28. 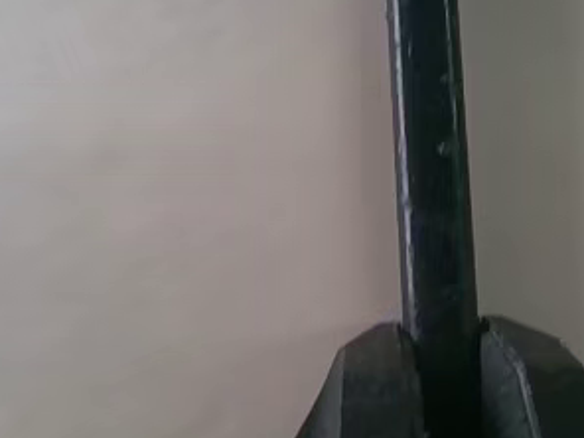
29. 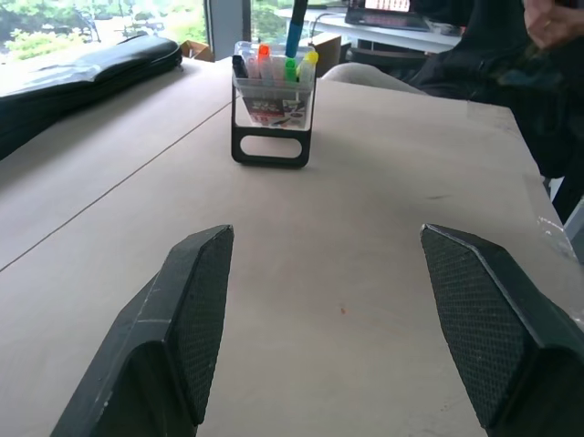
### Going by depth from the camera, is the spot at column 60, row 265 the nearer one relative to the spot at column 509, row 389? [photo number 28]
No.

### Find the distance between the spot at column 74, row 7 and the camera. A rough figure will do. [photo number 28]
Approximately 11 cm.

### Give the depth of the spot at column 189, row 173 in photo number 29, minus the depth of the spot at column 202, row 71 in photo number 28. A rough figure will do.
23 cm.

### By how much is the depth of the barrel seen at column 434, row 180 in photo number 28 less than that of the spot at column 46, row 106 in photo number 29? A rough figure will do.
28 cm.

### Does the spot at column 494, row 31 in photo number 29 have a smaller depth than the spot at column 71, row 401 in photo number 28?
No.

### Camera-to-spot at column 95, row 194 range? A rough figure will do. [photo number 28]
Approximately 10 cm.

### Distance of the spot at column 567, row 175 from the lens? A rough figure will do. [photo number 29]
Approximately 79 cm.

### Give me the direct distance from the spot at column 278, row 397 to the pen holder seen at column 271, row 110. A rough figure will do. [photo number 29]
Approximately 24 cm.

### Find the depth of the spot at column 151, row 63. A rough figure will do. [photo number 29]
Approximately 53 cm.

